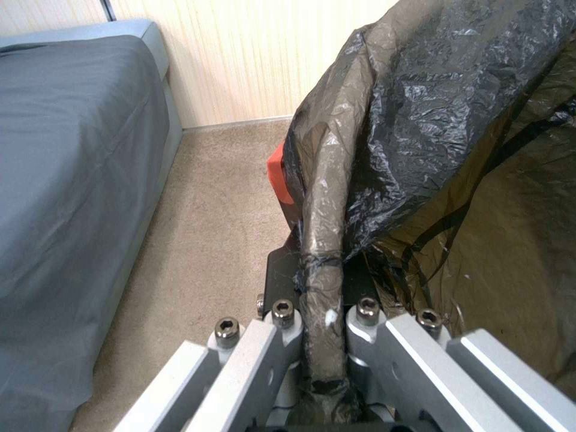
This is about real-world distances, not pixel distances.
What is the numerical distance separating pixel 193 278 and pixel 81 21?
654 mm

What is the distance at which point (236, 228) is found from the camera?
29.72 inches

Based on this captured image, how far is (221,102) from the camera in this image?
976mm

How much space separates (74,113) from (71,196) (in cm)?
14.7

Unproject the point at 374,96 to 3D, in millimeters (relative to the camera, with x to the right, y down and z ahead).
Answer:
(39, -41, 131)

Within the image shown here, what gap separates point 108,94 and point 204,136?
416 mm

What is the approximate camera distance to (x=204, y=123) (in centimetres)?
102.2

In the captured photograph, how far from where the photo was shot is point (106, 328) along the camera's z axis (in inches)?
22.53

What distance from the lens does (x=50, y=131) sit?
1.694 ft

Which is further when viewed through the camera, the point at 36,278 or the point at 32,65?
the point at 32,65

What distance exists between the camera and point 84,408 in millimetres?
556

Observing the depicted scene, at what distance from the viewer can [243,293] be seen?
2.130ft

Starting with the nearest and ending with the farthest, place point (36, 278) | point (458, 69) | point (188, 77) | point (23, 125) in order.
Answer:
point (458, 69), point (36, 278), point (23, 125), point (188, 77)

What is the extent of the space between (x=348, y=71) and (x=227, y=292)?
57.2 centimetres

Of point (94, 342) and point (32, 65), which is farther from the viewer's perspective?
point (32, 65)

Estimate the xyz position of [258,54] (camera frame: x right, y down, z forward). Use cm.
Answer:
(-8.6, -37.3, 88.8)

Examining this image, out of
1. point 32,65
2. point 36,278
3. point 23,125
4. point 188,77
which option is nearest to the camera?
point 36,278

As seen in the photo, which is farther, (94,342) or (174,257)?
(174,257)

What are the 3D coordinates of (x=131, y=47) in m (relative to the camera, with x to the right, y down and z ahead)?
(-0.380, -0.312, 0.711)

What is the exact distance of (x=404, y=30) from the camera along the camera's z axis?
5.46 inches

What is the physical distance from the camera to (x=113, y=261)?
563 millimetres

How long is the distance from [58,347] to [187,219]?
15.94 inches

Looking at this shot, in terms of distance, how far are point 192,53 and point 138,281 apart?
1.729 feet
